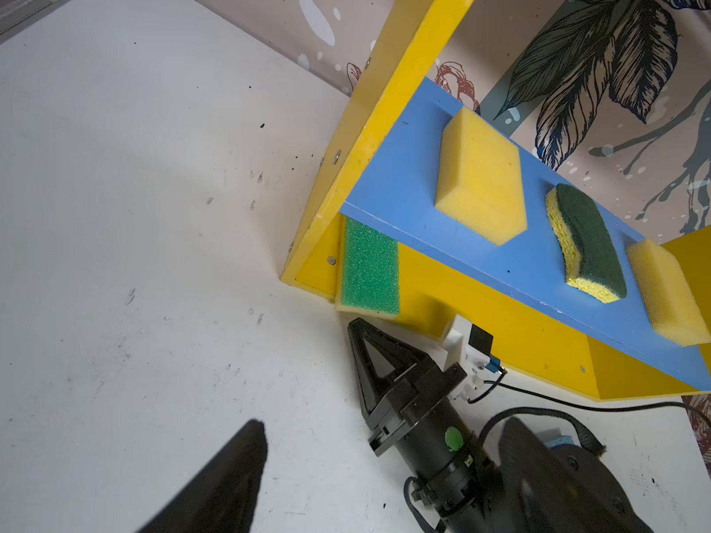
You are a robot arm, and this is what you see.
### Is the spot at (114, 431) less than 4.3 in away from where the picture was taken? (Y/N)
N

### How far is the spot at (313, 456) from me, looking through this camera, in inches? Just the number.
10.4

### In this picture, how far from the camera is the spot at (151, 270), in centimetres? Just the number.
27.0

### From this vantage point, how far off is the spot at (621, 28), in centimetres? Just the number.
37.5

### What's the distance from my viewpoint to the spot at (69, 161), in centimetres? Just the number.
27.7

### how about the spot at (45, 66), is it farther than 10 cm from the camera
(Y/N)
Y

